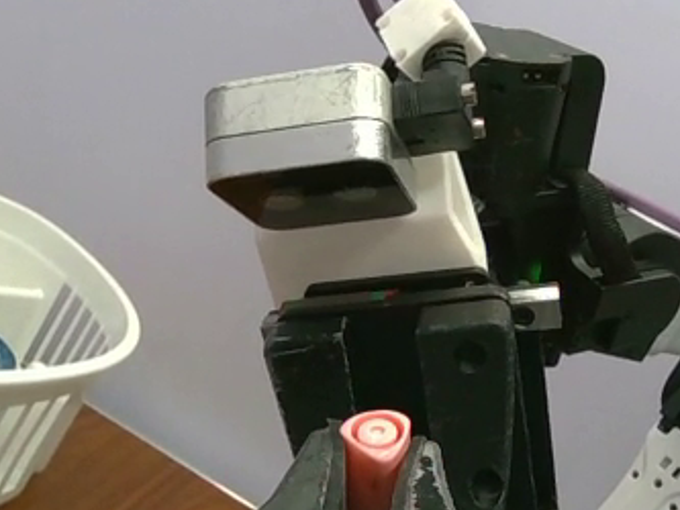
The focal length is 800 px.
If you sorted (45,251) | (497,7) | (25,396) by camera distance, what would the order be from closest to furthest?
(25,396)
(497,7)
(45,251)

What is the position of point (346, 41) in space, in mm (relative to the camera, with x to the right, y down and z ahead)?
(8, -207, 804)

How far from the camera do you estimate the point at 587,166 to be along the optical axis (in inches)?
10.92

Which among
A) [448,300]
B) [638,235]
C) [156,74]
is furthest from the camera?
[156,74]

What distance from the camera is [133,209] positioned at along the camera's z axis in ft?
2.954

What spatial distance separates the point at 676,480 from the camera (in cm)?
48.6

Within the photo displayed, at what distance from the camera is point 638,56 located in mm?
709

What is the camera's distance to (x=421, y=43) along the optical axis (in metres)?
0.178

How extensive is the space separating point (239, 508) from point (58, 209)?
0.397m

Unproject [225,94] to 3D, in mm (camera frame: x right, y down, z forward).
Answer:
(-24, -33, 174)

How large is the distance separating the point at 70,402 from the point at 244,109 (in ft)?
1.700

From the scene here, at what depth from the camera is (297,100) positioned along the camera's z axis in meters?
0.170

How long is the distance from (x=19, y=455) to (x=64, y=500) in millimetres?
68

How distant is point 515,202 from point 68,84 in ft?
2.472

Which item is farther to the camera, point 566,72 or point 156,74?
point 156,74

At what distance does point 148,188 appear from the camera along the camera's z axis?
2.929ft

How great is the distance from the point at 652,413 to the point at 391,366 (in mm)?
635

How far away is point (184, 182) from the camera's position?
879 mm

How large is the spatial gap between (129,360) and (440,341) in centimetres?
79.1

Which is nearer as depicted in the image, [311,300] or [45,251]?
[311,300]

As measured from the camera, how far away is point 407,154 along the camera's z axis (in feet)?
0.595

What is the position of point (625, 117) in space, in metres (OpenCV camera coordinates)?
(0.261, -0.126, 0.717)

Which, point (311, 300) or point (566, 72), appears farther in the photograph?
point (566, 72)
